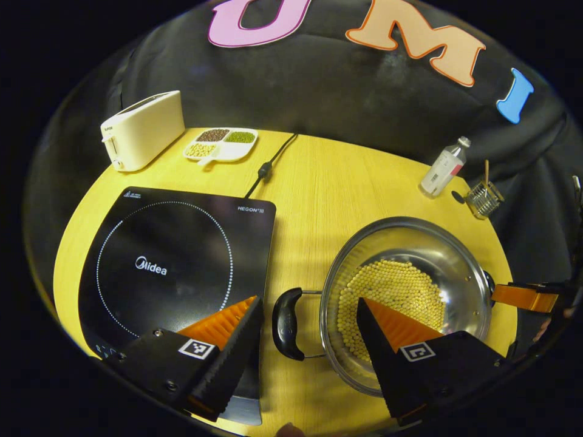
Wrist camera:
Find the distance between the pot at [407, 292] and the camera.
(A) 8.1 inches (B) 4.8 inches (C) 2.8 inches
A
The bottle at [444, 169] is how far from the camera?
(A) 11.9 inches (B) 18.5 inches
A
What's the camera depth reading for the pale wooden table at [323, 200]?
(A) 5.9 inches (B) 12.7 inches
B
